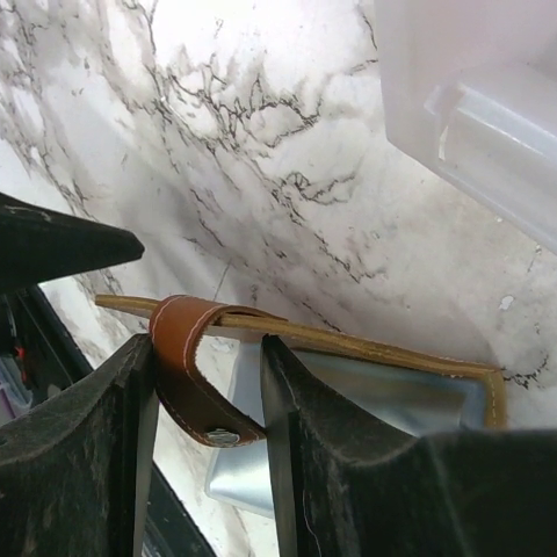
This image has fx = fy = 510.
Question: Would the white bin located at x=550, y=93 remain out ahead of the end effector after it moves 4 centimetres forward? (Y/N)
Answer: N.

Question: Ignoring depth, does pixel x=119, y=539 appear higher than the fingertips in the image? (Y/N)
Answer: N.

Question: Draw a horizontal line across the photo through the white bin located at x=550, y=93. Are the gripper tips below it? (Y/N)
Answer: Y.

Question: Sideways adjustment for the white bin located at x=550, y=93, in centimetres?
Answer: 7.6 centimetres right.

